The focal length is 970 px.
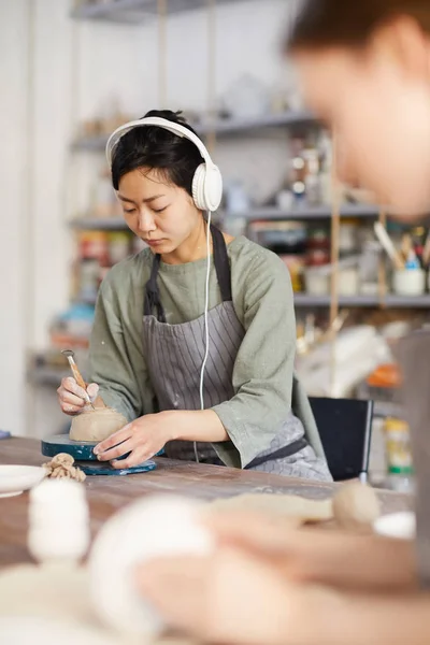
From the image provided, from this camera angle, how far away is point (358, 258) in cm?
425

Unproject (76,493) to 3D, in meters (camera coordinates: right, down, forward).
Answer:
(-0.18, 0.23, 1.29)

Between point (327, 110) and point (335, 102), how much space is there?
1cm

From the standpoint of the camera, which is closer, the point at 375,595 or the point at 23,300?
the point at 375,595

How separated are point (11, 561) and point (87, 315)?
12.7 ft

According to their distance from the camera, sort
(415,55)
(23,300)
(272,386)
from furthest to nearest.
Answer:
(23,300), (272,386), (415,55)

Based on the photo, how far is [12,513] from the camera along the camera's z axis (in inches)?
62.2

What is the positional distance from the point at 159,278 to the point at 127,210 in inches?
7.8

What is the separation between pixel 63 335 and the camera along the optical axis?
5121mm

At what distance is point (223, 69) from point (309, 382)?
1805 millimetres

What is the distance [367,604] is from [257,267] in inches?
58.6

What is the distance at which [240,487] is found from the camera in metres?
1.73

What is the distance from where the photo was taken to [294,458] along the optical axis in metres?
2.21

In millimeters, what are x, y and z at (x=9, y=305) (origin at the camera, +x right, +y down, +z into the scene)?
(-1089, -88, 5141)

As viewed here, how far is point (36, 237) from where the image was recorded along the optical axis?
5.20 m

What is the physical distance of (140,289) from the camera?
7.78 ft

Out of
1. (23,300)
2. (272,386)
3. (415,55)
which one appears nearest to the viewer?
(415,55)

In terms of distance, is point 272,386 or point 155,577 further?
point 272,386

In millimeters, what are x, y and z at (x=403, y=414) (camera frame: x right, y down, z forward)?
(173, 84, 891)

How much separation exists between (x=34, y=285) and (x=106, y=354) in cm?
291

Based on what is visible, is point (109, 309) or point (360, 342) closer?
point (109, 309)

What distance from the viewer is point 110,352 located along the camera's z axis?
2.39 m

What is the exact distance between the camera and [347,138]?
86 cm
